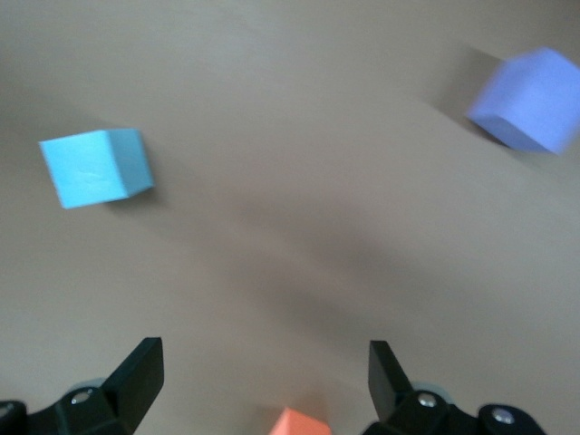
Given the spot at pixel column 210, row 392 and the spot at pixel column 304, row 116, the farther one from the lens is the spot at pixel column 210, row 392.
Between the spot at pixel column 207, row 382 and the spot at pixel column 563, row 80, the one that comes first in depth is the spot at pixel column 563, row 80.
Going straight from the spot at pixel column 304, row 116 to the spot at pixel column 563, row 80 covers 217 mm.
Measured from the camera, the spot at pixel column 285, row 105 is 347 mm away.
